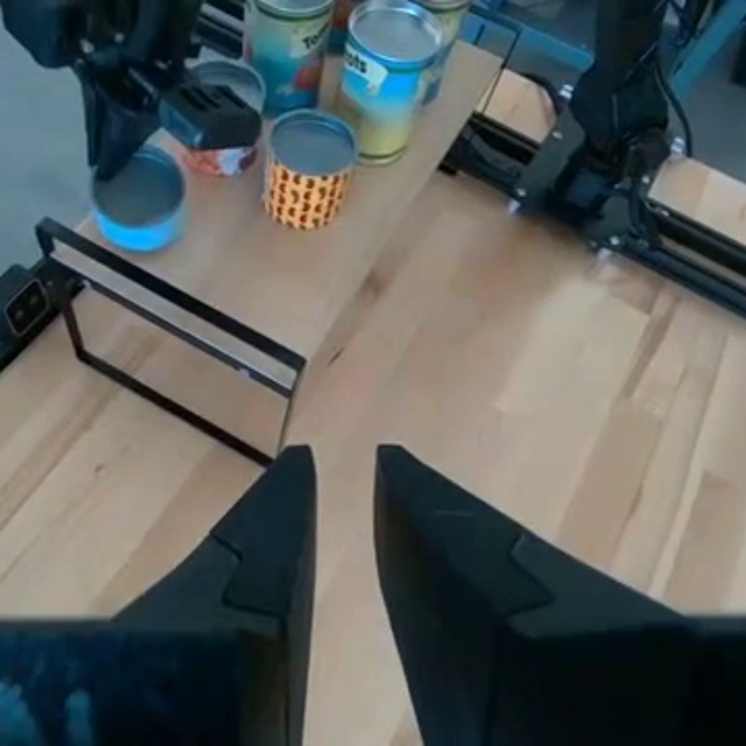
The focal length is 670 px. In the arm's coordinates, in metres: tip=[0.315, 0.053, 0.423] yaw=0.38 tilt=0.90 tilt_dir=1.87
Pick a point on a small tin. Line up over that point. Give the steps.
Small tin: at (135, 197)
Going straight down, the gripper lands at: (229, 699)
Error right in the image ~ -0.082 m
Error up in the image ~ 0.285 m
Image right, in the arm's axes = (cos(yaw), sin(yaw)) = (cos(0.38), sin(0.38)) = (0.929, 0.371)
Image up, in the arm's axes = (-sin(yaw), cos(yaw)) = (-0.371, 0.929)
Move = error right * image right + error up * image up = -0.082 * (0.929, 0.371) + 0.285 * (-0.371, 0.929) = (-0.182, 0.234) m
Goal = tip + move = (0.315, 0.053) + (-0.182, 0.234) = (0.133, 0.287) m
Distance to move = sqrt((-0.182)**2 + 0.234**2) = 0.296 m
Already lined up (within 0.02 m)? 0.296 >= 0.02, so no
